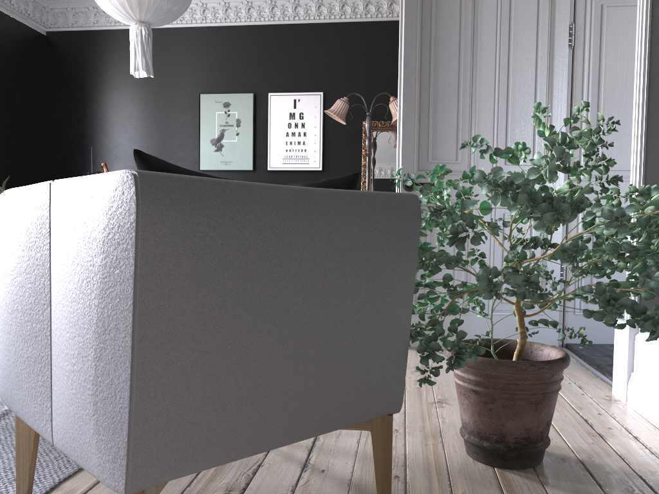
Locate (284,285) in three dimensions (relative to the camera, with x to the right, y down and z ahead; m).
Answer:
(-0.08, 0.05, 1.08)

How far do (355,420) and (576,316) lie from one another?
2747mm

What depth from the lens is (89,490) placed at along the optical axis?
1.55 meters

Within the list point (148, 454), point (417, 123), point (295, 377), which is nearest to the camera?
point (148, 454)

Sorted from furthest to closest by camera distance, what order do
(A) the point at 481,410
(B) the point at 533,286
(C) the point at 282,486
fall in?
1. (A) the point at 481,410
2. (C) the point at 282,486
3. (B) the point at 533,286

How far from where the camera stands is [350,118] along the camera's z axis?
7746mm

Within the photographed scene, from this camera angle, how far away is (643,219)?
1.34 m

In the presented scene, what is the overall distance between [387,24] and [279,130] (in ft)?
6.61

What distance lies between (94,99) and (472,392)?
798 centimetres

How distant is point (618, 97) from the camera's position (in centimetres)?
356

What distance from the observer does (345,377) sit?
1.24 meters

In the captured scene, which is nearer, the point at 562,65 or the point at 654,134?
the point at 654,134

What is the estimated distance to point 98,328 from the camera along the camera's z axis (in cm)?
97

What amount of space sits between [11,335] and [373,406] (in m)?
0.84

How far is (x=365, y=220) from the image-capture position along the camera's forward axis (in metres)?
1.22

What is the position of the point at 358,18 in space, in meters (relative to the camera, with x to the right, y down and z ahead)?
(0.39, -3.21, 7.63)

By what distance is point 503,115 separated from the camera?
138 inches

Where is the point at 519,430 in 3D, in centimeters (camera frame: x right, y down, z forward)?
(56, 51, 169)

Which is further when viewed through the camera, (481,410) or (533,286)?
(481,410)

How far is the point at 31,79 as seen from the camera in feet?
26.1

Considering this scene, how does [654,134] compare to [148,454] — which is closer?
[148,454]

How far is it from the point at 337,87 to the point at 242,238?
7113mm

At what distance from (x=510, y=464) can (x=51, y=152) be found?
8344 millimetres
